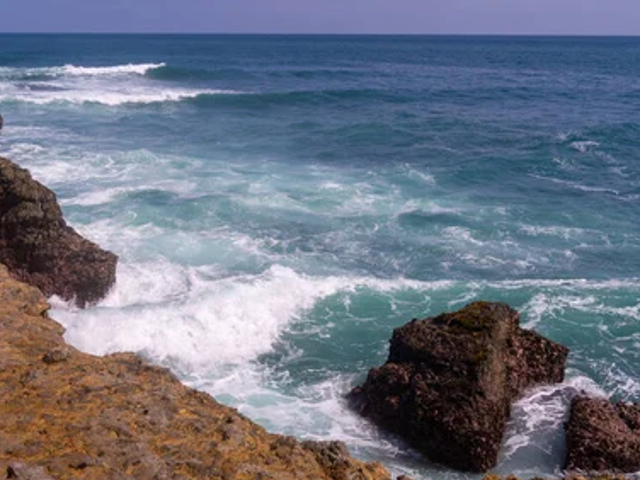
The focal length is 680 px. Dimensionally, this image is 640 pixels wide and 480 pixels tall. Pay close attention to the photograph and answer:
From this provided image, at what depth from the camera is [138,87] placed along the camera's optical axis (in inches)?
2375

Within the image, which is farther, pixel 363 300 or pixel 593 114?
pixel 593 114

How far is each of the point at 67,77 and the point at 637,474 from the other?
65888 mm

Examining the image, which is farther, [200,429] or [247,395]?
[247,395]

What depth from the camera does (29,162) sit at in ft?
96.0

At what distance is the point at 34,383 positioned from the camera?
275 inches

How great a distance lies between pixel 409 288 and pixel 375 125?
83.4 feet

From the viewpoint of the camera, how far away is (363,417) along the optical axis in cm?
1238

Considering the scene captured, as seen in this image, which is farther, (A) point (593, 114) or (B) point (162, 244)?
(A) point (593, 114)

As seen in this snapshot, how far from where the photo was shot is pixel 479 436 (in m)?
11.1

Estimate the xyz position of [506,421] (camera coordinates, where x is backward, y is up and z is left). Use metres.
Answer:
(-12.11, -3.26, -3.35)

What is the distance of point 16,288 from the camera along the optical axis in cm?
947

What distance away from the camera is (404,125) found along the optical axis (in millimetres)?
42548

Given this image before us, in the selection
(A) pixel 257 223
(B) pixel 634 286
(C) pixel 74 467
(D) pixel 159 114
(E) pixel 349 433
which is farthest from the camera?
(D) pixel 159 114

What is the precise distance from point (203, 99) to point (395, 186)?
2890 cm

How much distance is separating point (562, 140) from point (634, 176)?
7802mm

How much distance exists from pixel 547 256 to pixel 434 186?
333 inches

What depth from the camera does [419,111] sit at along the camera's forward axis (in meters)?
48.7

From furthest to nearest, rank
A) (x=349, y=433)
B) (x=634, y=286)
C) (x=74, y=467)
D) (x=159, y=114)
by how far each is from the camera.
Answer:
(x=159, y=114) → (x=634, y=286) → (x=349, y=433) → (x=74, y=467)

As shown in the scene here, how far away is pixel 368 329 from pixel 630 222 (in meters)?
13.0

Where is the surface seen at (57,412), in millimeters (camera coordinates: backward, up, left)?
(-6543, -1681, 2558)

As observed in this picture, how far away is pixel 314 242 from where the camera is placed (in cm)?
2122

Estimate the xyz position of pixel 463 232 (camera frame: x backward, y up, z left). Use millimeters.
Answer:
(-22793, 247, -4799)
